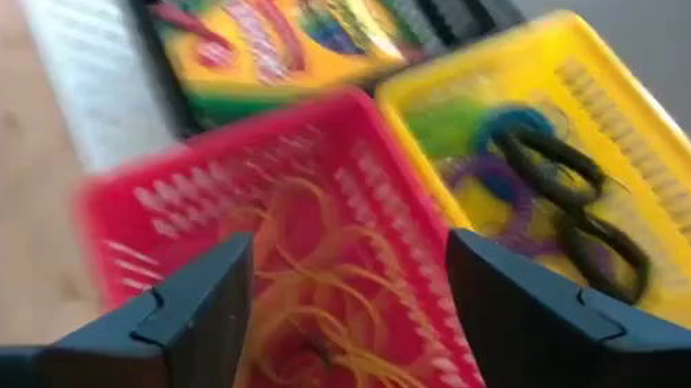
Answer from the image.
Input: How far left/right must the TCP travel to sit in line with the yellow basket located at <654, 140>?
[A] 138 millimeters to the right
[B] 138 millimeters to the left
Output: [A] 138 millimeters to the right
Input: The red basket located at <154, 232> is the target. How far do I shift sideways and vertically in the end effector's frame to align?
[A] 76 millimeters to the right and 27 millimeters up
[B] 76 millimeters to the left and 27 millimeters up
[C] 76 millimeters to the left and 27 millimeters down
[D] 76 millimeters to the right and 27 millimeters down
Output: [C] 76 millimeters to the left and 27 millimeters down
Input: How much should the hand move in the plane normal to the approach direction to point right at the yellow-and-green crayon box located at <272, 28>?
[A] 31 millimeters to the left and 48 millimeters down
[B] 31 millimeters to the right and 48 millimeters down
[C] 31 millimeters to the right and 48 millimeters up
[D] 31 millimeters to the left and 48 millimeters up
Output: [D] 31 millimeters to the left and 48 millimeters up
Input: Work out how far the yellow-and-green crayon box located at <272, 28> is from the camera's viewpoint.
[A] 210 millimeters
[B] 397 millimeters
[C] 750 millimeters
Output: [A] 210 millimeters
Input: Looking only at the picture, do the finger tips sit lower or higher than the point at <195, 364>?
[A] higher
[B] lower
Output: [A] higher
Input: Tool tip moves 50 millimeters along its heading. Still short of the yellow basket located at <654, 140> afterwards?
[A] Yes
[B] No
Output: [A] Yes
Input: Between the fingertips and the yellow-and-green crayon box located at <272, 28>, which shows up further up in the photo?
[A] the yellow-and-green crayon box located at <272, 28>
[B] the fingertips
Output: [A] the yellow-and-green crayon box located at <272, 28>
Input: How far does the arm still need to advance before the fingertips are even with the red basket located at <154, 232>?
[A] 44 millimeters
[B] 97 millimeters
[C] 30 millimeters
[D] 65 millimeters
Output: [D] 65 millimeters
